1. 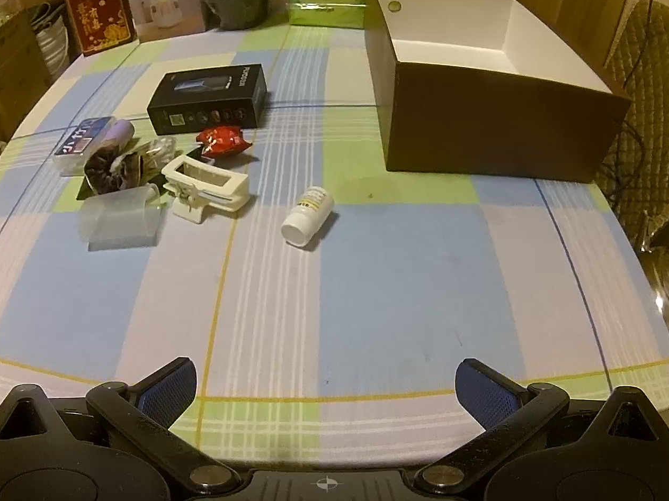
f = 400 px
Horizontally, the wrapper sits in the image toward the left.
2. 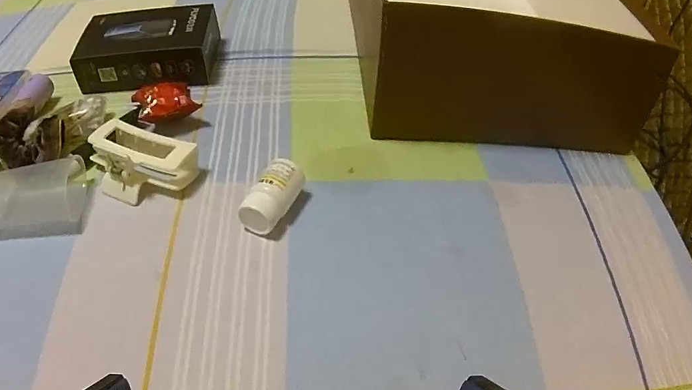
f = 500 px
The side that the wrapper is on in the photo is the left.
